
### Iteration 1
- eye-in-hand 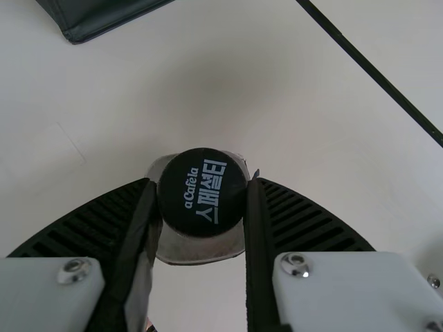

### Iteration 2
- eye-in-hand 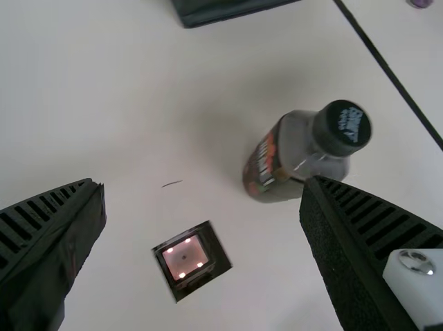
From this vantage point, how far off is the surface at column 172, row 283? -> Approximately 28.0 centimetres
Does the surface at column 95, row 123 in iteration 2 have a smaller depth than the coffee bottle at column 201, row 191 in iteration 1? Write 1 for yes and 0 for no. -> 0
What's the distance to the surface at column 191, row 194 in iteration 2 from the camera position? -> Approximately 31.1 centimetres
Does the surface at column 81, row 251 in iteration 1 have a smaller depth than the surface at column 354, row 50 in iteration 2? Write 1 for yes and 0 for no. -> 1
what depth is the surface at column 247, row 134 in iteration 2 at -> Approximately 35.1 centimetres
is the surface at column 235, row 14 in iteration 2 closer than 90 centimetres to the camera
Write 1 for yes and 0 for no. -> 1
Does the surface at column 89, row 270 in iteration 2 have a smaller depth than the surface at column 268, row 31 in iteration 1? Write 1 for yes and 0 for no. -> 1
